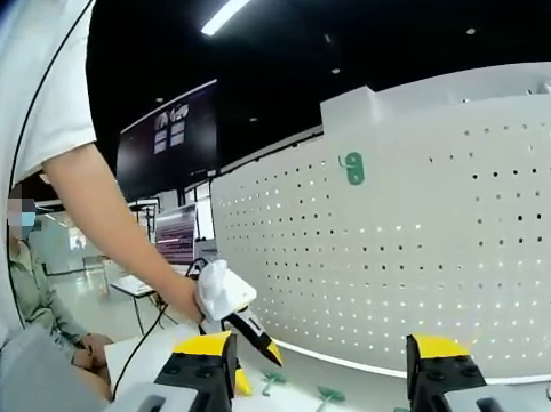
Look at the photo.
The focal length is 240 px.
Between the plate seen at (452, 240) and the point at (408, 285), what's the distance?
8.2cm
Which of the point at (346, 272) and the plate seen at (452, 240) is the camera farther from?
The point at (346, 272)
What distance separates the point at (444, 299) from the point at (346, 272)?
14.4cm
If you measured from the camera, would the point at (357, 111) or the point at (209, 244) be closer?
The point at (357, 111)
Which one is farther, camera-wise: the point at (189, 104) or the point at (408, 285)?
The point at (189, 104)
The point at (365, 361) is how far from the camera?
30.3cm
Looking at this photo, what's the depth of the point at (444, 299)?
22.4cm
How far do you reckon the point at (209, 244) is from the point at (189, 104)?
333.2cm
